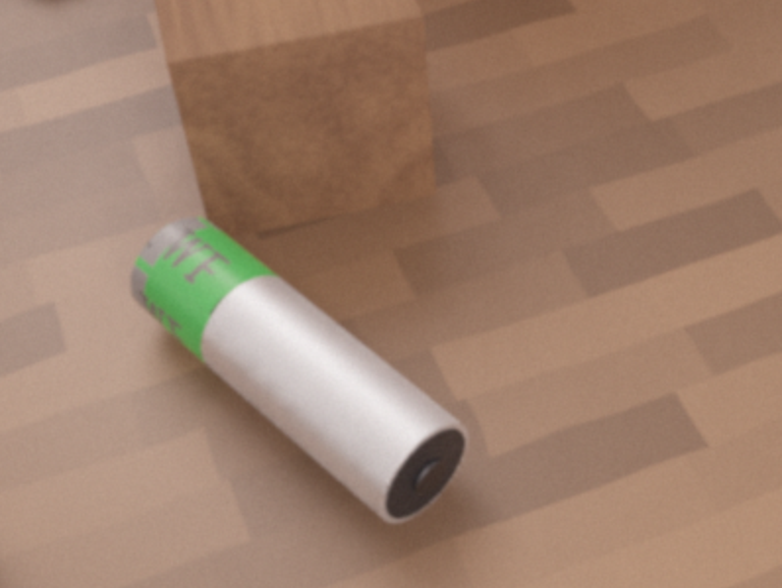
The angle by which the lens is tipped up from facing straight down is 40°.
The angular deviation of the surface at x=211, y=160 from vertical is 0°.
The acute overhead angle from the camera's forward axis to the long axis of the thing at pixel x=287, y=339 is 38°.
